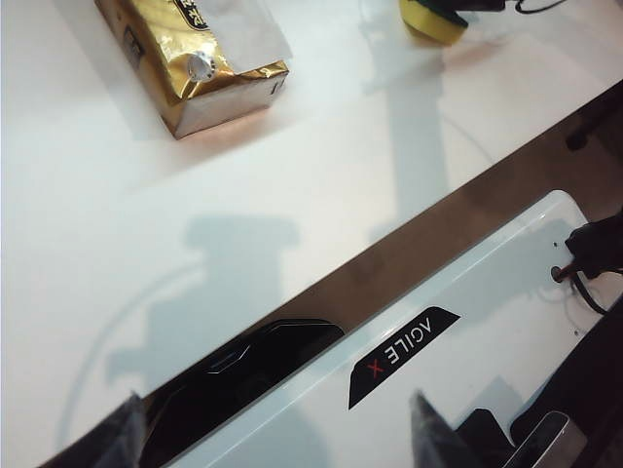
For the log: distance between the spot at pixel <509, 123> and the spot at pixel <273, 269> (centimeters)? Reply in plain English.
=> As the crow flies, the spot at pixel <509, 123> to the spot at pixel <273, 269> is 36.9 cm.
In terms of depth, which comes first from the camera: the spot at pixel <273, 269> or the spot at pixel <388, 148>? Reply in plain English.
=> Of the spot at pixel <273, 269> and the spot at pixel <388, 148>, the one in front from the camera's view is the spot at pixel <273, 269>.
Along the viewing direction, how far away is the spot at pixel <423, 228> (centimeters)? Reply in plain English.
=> The spot at pixel <423, 228> has a depth from the camera of 46.5 cm.
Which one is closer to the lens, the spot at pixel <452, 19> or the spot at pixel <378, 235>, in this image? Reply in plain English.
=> Measured from the camera, the closer of the spot at pixel <452, 19> and the spot at pixel <378, 235> is the spot at pixel <378, 235>.
